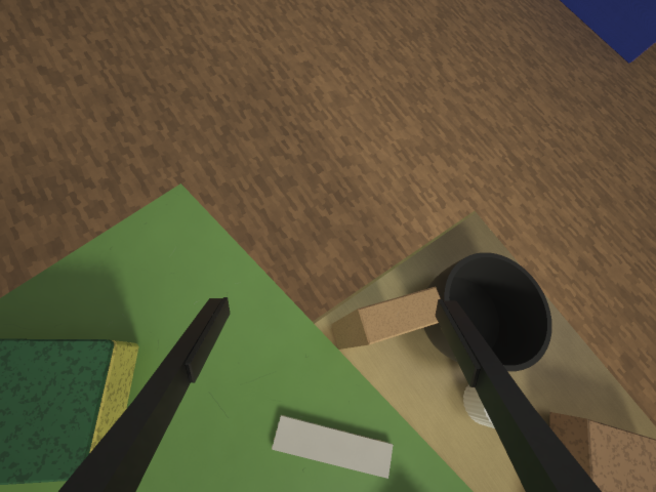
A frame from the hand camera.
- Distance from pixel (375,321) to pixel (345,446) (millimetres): 95 mm
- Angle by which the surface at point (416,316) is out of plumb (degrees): 90 degrees
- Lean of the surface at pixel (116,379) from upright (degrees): 0 degrees
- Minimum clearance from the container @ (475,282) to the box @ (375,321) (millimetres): 18 mm
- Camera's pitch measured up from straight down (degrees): 23 degrees
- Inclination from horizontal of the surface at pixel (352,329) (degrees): 90 degrees
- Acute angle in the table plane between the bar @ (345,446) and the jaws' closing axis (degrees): 13 degrees
